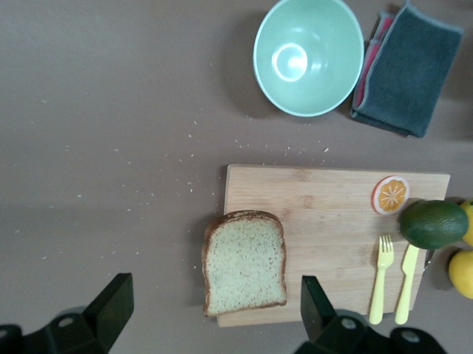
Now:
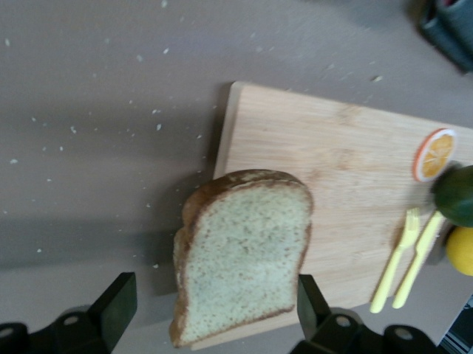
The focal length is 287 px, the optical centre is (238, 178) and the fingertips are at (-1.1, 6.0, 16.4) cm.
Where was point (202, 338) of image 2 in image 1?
[221, 313]
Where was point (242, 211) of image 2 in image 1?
[235, 233]
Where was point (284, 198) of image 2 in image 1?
[261, 226]
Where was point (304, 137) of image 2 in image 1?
[273, 190]
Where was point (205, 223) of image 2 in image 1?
[214, 240]
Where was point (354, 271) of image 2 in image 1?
[342, 283]
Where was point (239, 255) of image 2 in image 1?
[238, 260]
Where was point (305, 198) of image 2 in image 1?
[275, 226]
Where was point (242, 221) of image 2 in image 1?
[236, 239]
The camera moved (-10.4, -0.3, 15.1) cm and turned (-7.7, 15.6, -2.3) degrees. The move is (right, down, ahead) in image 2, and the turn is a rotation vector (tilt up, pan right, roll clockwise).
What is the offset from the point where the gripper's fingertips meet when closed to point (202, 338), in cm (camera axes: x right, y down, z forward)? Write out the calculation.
Match in image 1: (221, 313)
Lens distortion: small
Without the rotation = (221, 313) rotated by (7.7, -15.6, 2.3) degrees = (137, 272)
Parallax in y = 272 − 338 = -66 px
Pixels from centre = 272 − 178 = 94 px
Depth = (focal length × move down − pixels from centre × move ahead) / parallax = (287 × (-0.3) − 94 × 15.1) / (-66) = (-86.1 − 1419.4) / (-66) = -1505.5 / (-66) = 22.8 cm
Right of the camera = (x − centre x) × depth / focal length = (202 − 238) × 22.8 / 287 = -2.9 cm
Down from the camera = (y − centre y) × depth / focal length = (338 − 178) × 22.8 / 287 = 12.7 cm
From the fingertips = (right, down, depth) − fingertips = (-2.9, 12.7, 22.8) − (-1.1, 6.0, 16.4) = (-1.8, 6.7, 6.4) cm
Would closing now pinch that exact spot? no
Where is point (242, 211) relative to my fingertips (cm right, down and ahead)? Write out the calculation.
Match in image 1: (235, 233)
Lens distortion: small
Without the rotation = (235, 233) rotated by (7.7, -15.6, 2.3) degrees = (154, 193)
Parallax in x = 154 − 242 = -88 px
Pixels from centre = 154 − 238 = -84 px
Depth = (focal length × move right − pixels from centre × move ahead) / parallax = (287 × (-10.4) − (-84) × 15.1) / (-88) = (-2984.8 − (-1268.4)) / (-88) = -1716.4 / (-88) = 19.5 cm
Right of the camera = (x − centre x) × depth / focal length = (242 − 238) × 19.5 / 287 = 0.3 cm
Down from the camera = (y − centre y) × depth / focal length = (211 − 178) × 19.5 / 287 = 2.2 cm
From the fingertips = (right, down, depth) − fingertips = (0.3, 2.2, 19.5) − (-1.1, 6.0, 16.4) = (1.4, -3.8, 3.1) cm
Would closing now pinch that exact spot? no
